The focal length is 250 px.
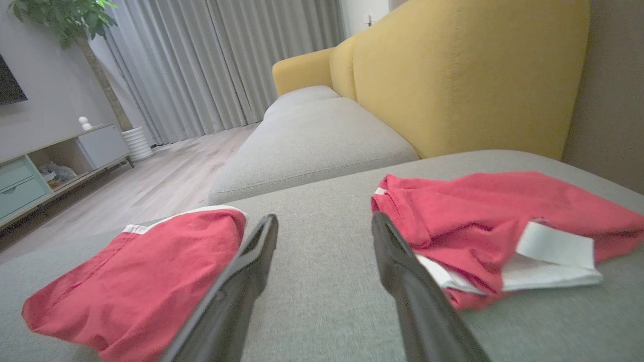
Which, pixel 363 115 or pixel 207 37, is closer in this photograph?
pixel 363 115

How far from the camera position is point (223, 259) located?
20.6 centimetres

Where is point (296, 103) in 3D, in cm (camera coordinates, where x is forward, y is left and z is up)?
(171.1, 16.9, 51.4)

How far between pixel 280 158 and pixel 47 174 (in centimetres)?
247.4

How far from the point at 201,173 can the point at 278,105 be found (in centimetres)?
80.0

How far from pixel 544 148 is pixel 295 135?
0.643m

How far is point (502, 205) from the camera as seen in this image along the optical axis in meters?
0.223

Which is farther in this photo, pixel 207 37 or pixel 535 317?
pixel 207 37

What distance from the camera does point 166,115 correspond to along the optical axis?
352.0cm

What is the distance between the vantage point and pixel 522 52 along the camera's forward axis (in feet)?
1.559

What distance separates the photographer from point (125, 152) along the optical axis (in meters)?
2.600

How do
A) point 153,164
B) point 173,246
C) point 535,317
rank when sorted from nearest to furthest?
point 535,317 → point 173,246 → point 153,164

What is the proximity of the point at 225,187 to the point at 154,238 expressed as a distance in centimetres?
40.4

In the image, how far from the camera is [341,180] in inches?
16.71

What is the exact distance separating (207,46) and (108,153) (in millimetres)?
1783

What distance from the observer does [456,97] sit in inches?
20.58

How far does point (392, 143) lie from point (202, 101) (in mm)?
3520

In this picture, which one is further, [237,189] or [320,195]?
[237,189]

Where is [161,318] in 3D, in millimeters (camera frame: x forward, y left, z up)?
(171, 117, -100)

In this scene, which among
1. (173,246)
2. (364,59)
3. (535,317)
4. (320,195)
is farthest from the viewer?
(364,59)

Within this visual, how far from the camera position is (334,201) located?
1.144 ft

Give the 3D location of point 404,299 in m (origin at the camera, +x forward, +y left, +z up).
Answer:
(0.072, -0.025, -0.036)

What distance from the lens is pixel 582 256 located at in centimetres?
17.3
